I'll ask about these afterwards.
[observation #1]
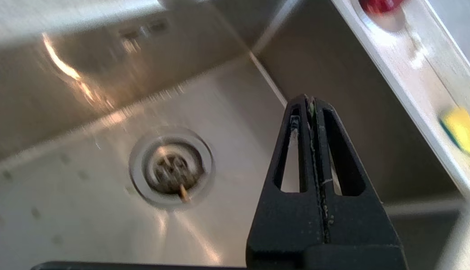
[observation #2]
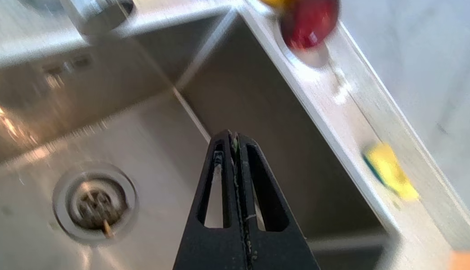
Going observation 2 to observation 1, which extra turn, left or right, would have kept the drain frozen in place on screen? Right.
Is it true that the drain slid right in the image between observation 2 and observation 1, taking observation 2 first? Yes.
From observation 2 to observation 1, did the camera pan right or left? Left.
